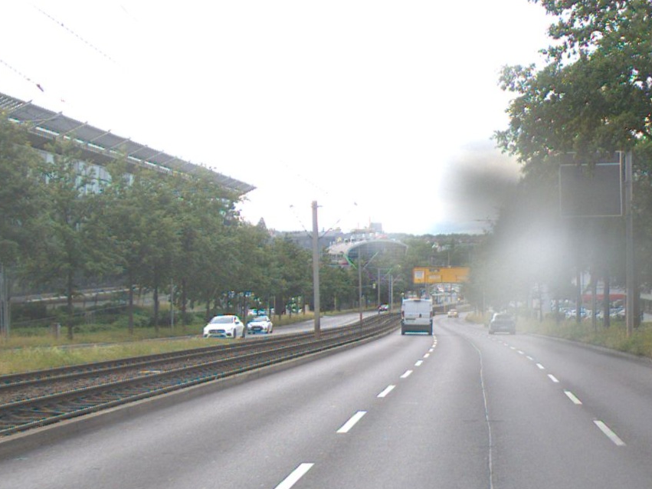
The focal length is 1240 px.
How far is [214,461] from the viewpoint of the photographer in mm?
12215

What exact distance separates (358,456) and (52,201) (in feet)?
220

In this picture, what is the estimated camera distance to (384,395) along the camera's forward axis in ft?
68.9

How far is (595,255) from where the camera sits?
6052 centimetres

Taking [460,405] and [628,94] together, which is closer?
[460,405]

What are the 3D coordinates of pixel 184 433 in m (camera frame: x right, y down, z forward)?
(-1.67, 2.14, 14.96)

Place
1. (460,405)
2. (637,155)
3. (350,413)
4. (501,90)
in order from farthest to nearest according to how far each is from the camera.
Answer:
1. (637,155)
2. (501,90)
3. (460,405)
4. (350,413)

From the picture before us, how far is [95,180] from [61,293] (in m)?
7.20

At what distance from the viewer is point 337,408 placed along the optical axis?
18.4 m

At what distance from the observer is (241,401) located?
1971 cm

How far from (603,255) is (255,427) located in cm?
4348

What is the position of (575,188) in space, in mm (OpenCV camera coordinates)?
(9602, -2076, 47339)

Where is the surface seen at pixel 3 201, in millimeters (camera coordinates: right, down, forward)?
(-15732, -1977, 63767)

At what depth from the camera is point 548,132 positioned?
37.0 metres

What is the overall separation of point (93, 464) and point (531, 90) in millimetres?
26630

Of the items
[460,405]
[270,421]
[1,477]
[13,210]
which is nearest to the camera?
[1,477]

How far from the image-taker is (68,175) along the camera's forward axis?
78330 mm

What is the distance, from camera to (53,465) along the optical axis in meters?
12.0

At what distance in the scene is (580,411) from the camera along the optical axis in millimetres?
17573

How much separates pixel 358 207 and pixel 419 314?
11.7 metres

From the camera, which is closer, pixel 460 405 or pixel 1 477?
pixel 1 477

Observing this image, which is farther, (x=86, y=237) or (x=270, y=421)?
(x=86, y=237)

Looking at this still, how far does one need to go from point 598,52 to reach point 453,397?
1602 cm
